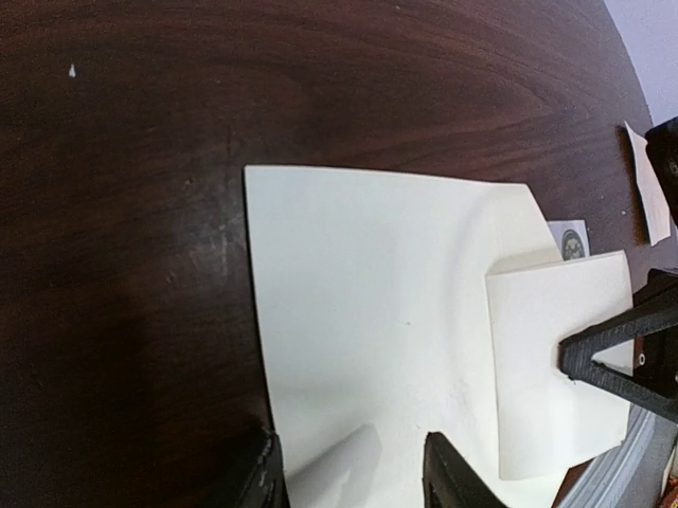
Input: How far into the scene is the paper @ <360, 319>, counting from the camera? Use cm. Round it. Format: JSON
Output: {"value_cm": 11}
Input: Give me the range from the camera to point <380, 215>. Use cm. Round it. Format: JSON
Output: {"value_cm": 12}
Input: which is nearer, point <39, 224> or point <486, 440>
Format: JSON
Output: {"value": "point <39, 224>"}
